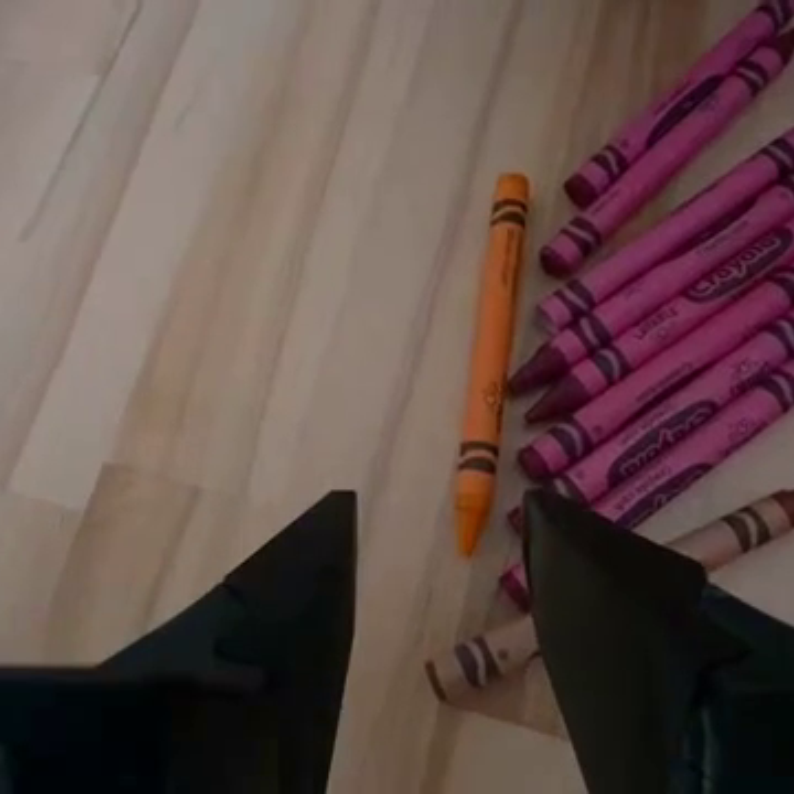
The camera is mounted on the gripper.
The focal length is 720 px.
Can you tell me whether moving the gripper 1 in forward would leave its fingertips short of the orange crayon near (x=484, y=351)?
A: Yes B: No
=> A
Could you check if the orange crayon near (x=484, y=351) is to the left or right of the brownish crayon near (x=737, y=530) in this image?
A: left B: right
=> A
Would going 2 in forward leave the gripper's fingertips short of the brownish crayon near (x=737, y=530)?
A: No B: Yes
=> A
